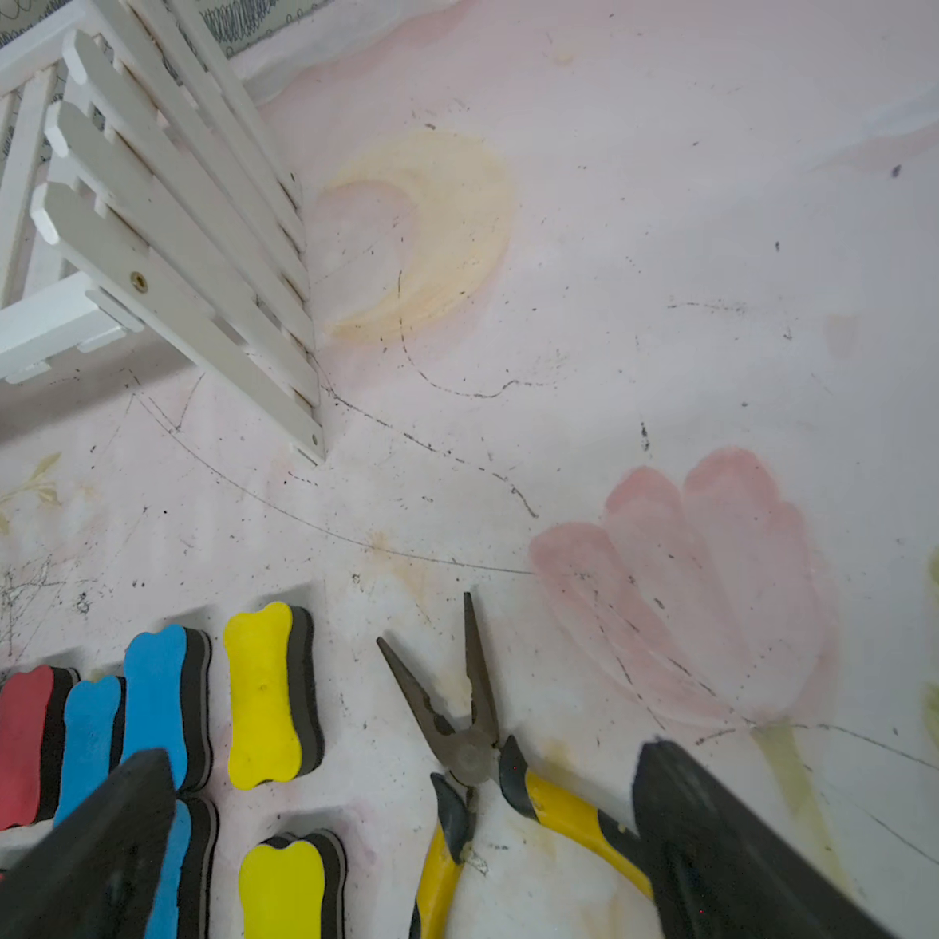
is the yellow eraser @ (274, 743) thinner than 0.02 m across
Answer: nope
Between the blue eraser @ (168, 656) and the yellow eraser @ (274, 743), what's closest to the camera? Reply in plain English.
Answer: The yellow eraser is nearer.
the depth at the pliers? Roughly is fine. Reply in plain English.
Answer: Estimated at 0.21 m.
What's the as-the-crow-flies distance from the pliers @ (471, 749) to the yellow eraser @ (274, 743)? Roughly is fine. Reply in plain English.
Answer: Approximately 0.08 m.
